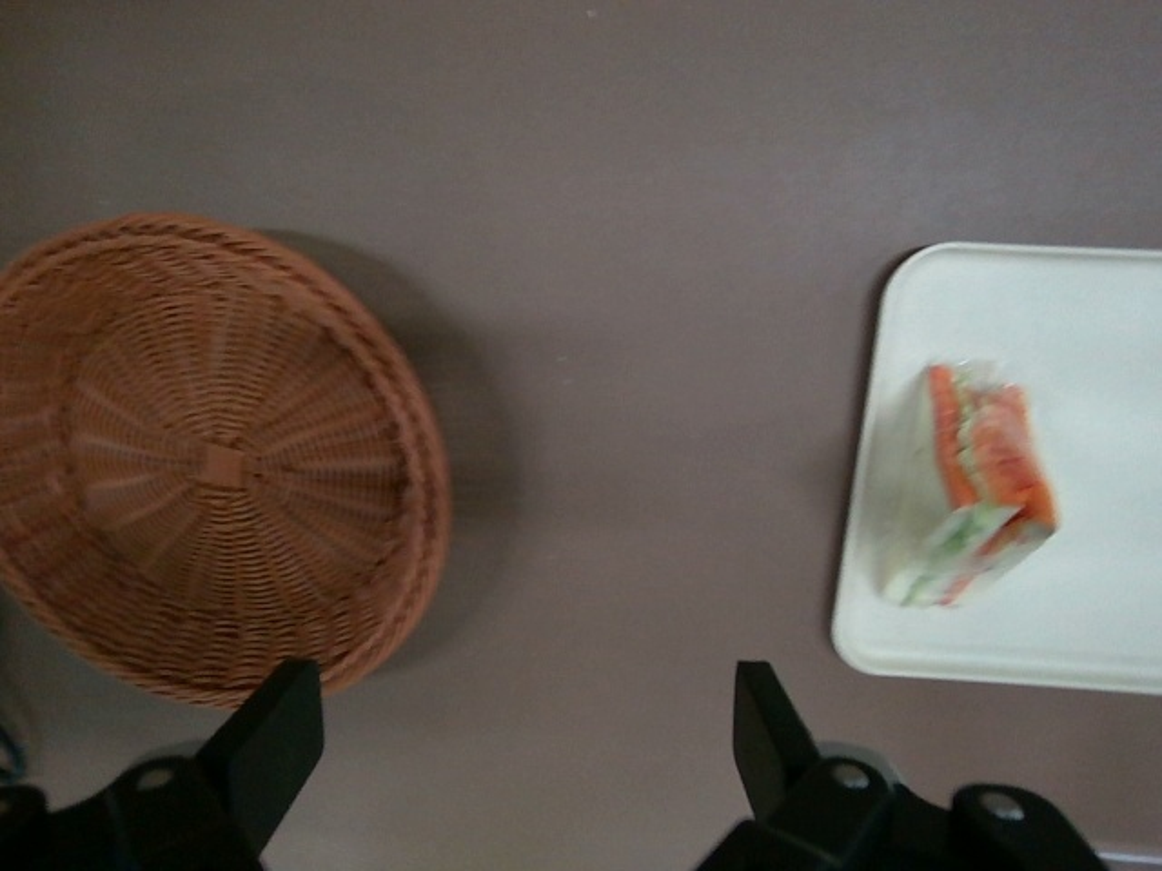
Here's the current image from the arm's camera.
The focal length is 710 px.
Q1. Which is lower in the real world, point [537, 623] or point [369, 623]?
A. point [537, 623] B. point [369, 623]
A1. A.

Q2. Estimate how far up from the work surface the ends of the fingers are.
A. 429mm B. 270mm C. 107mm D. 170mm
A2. B.

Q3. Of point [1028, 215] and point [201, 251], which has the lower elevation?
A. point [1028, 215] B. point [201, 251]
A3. A.

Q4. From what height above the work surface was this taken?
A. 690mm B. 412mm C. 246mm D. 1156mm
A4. B.

